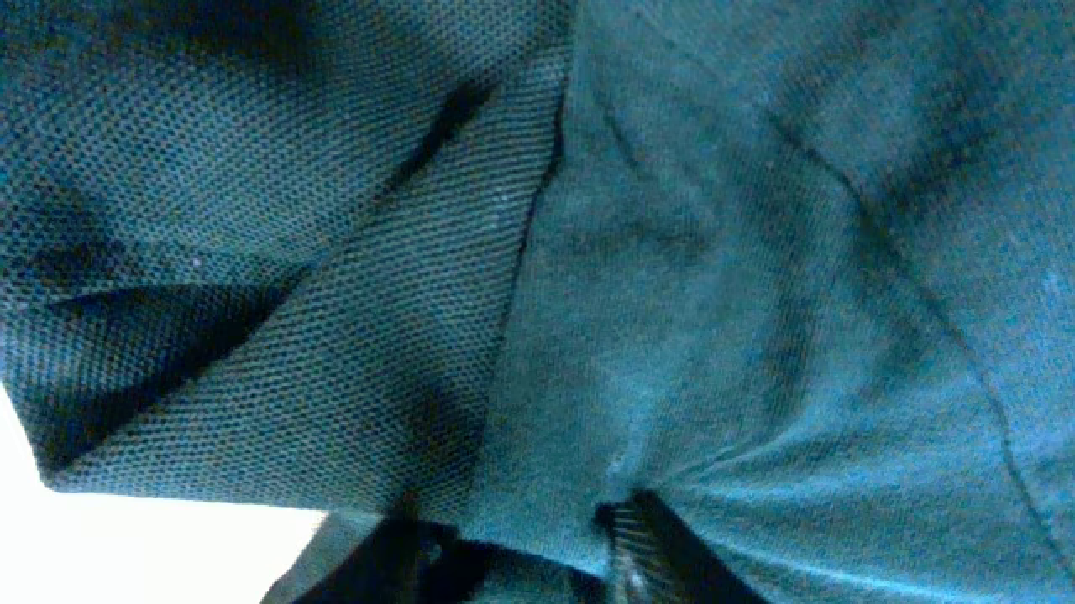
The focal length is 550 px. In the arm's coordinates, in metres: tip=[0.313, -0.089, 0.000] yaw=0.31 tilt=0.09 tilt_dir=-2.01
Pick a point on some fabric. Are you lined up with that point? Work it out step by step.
Fabric: at (513, 259)
Where the gripper would land: (531, 499)
Offset right in the picture ≈ -0.002 m
Offset up in the picture ≈ 0.046 m
Picture right, in the arm's axes = (cos(yaw), sin(yaw)) = (cos(0.31), sin(0.31)) = (0.952, 0.305)
Picture up, in the arm's axes = (-sin(yaw), cos(yaw)) = (-0.305, 0.952)
Move = offset right * picture right + offset up * picture up = -0.002 * (0.952, 0.305) + 0.046 * (-0.305, 0.952) = (-0.016, 0.043) m
New position = tip + move = (0.313, -0.089) + (-0.016, 0.043) = (0.297, -0.046) m
Length of the move = sqrt((-0.016)^2 + 0.043^2) = 0.046 m
Lined up (within 0.02 m)? 0.046 >= 0.02, so no
